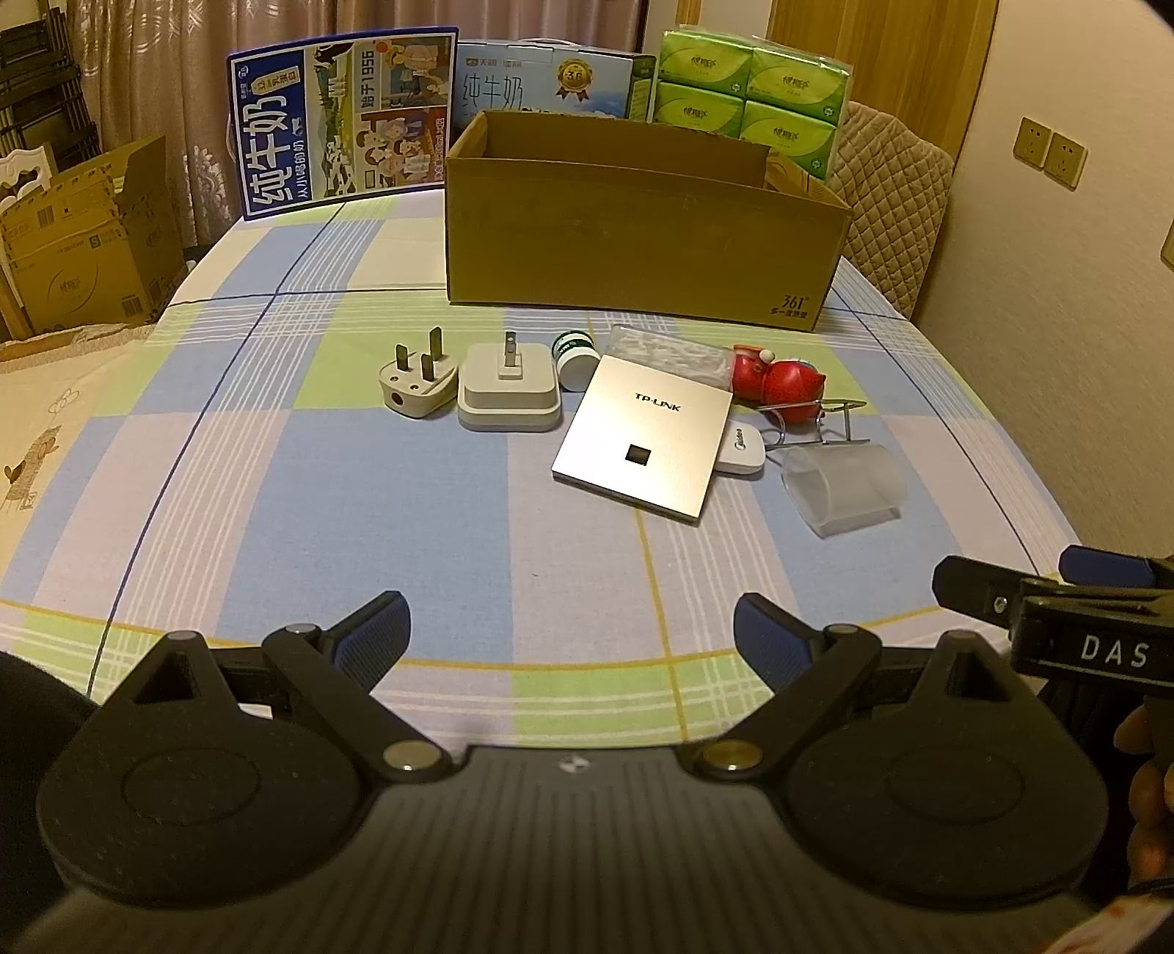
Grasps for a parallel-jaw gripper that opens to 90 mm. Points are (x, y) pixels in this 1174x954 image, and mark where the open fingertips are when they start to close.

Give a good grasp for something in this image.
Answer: [[816, 439], [893, 539]]

